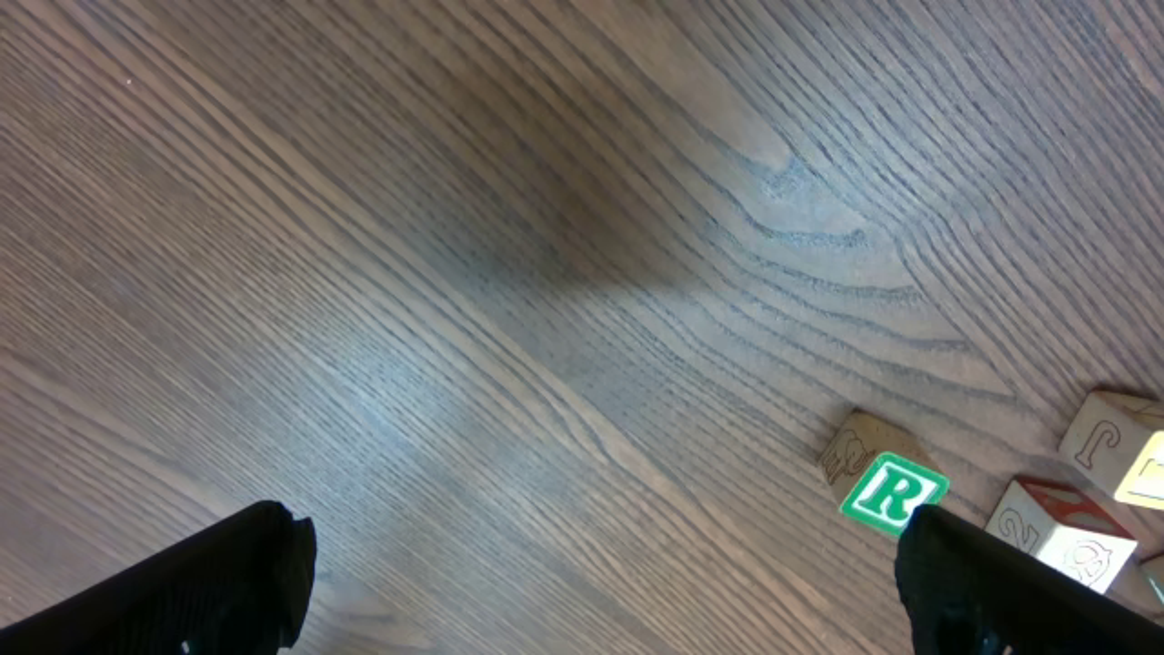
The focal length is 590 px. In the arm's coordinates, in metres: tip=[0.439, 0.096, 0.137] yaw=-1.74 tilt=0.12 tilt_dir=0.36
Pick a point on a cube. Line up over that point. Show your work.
Cube: at (1048, 519)
Spot straight below the gripper: (606, 288)
Error right in the image ≈ 0.171 m
Error up in the image ≈ -0.078 m
Image right, in the arm's axes = (cos(yaw), sin(yaw)) = (cos(-1.74), sin(-1.74)) = (-0.168, -0.986)
Image up, in the arm's axes = (-sin(yaw), cos(yaw)) = (0.986, -0.168)
Move = error right × image right + error up × image up = 0.171 × (-0.168, -0.986) + (-0.078) × (0.986, -0.168) = (-0.106, -0.156) m
New position = tip + move = (0.439, 0.096) + (-0.106, -0.156) = (0.333, -0.060) m
Distance to move = √((-0.106)² + (-0.156)²) = 0.189 m
Lined up to begin with (within 0.02 m)? 0.189 ≥ 0.02, so no
